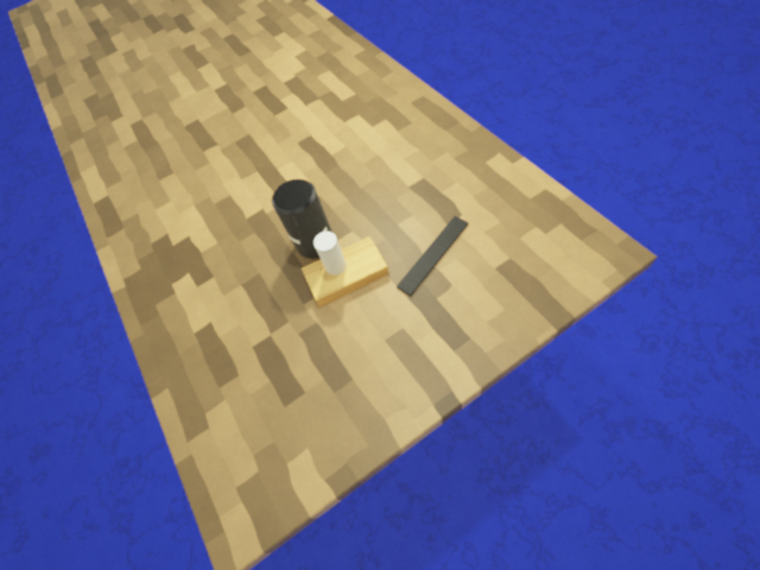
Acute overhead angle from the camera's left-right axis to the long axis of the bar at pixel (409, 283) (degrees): 52
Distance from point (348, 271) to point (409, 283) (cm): 9
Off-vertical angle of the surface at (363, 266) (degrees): 90
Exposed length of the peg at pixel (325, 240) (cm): 7
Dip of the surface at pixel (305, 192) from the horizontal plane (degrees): 2
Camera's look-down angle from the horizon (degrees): 59
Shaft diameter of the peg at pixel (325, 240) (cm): 3
